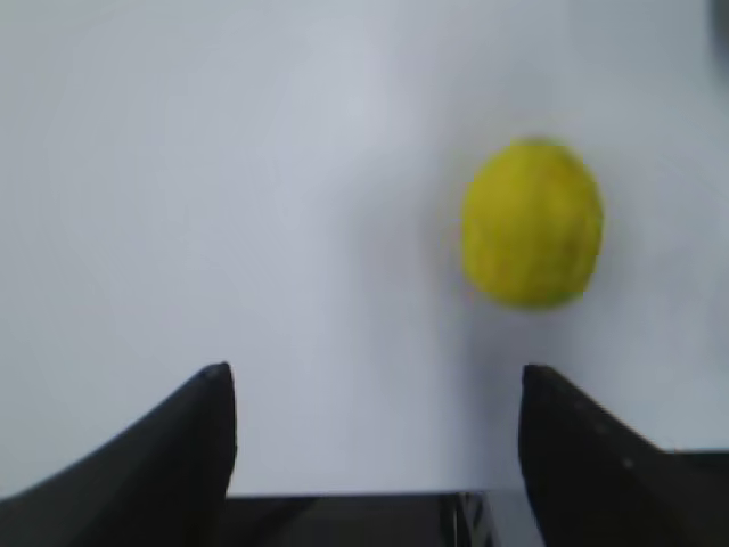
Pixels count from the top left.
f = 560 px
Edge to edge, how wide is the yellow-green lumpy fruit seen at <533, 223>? 62 mm.
